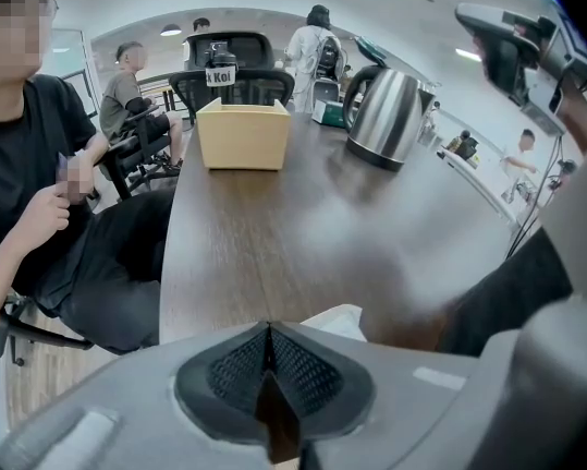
What's the as-the-crow-flies distance from the surface at (157, 208) to the surface at (213, 273)? Measure in cm.
=> 48.2 centimetres
Where in the image can you see a kettle?
=> (383, 113)
Depth reading at the surface at (345, 286)? Measure in cm.
=> 14.6 centimetres
